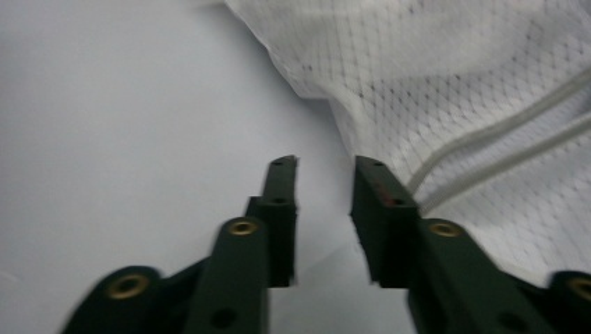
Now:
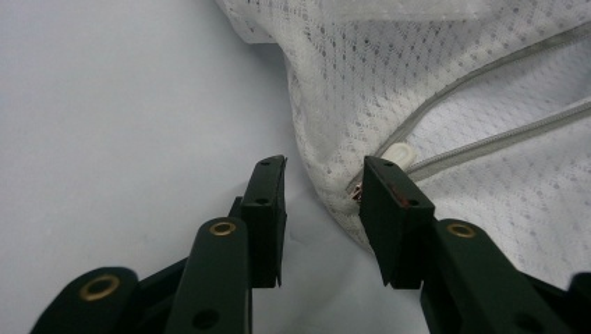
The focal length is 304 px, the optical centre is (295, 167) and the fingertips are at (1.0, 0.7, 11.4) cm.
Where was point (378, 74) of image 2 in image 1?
[420, 120]
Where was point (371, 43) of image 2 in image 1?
[412, 95]
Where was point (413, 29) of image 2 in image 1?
[443, 84]
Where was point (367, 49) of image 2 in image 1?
[409, 100]
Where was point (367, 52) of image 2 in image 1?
[409, 102]
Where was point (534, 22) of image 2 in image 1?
[544, 74]
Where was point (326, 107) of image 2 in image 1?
[376, 147]
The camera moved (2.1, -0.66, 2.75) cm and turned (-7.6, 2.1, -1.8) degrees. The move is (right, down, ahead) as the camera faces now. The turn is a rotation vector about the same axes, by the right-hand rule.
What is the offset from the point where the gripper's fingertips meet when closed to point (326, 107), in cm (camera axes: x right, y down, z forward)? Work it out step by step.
Same point in image 1: (376, 147)
Lens distortion: small
With the camera's turn undone = (376, 147) rotated by (7.6, -2.1, 1.8) degrees = (367, 109)
Disparity in x = 367 - 326 = 41 px
Pixels from centre = 367 - 295 = 72 px
Depth = (focal length · move right - pixels from centre · move ahead) / disparity = (304 · 2.1 - 72 · 2.75) / 41 = (638.4 - 198) / 41 = 440.4 / 41 = 10.7 cm
Right of the camera = (x - centre x) · depth / focal length = (326 - 295) · 10.7 / 304 = 1.1 cm
Down from the camera = (y - centre y) · depth / focal length = (107 - 167) · 10.7 / 304 = -2.1 cm
Offset = (right, down, depth) - fingertips = (1.1, -2.1, 10.7) - (1.0, 0.7, 11.4) = (0.1, -2.8, -0.7) cm
Between the fingers? no
